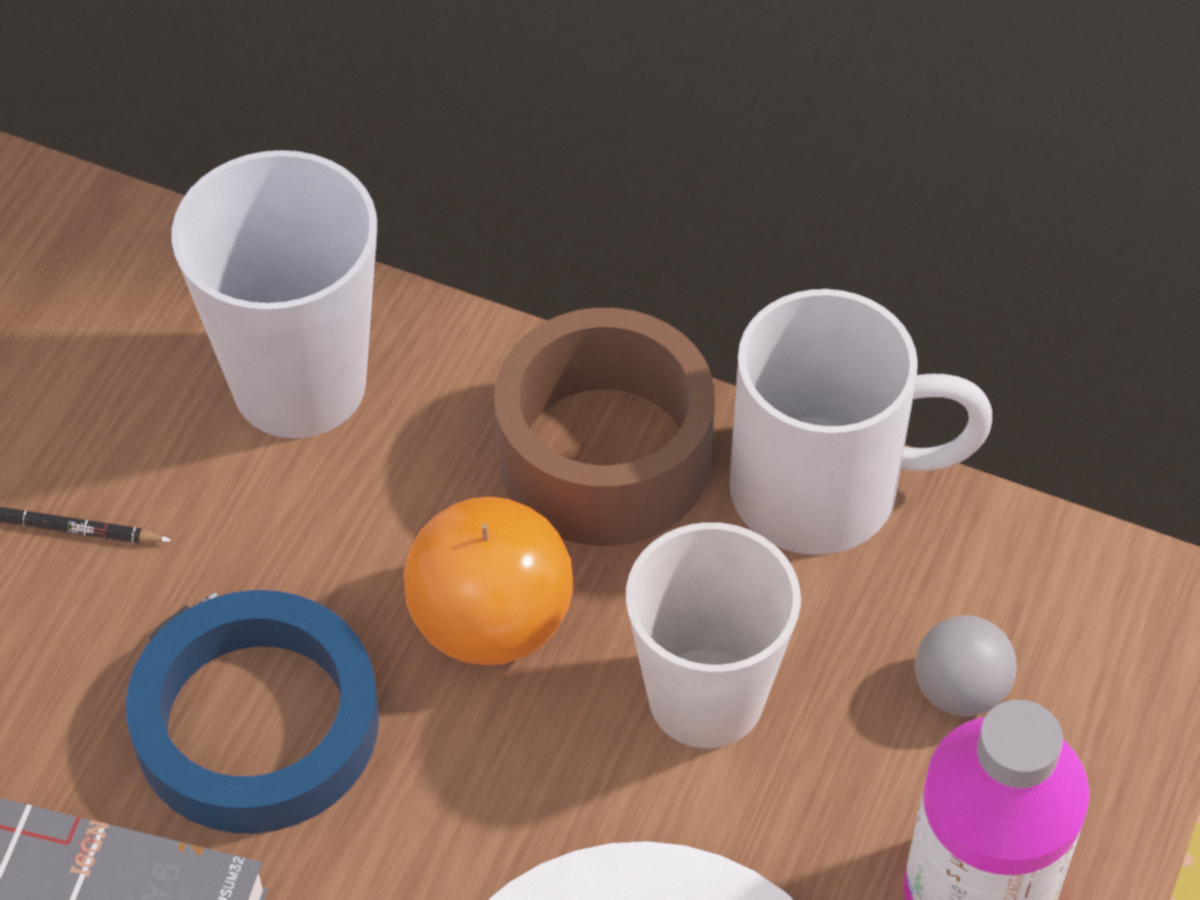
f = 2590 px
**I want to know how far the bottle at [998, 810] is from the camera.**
967 mm

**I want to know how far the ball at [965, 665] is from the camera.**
1082 mm

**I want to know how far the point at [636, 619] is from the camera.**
1044 mm

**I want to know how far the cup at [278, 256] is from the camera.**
1189 mm

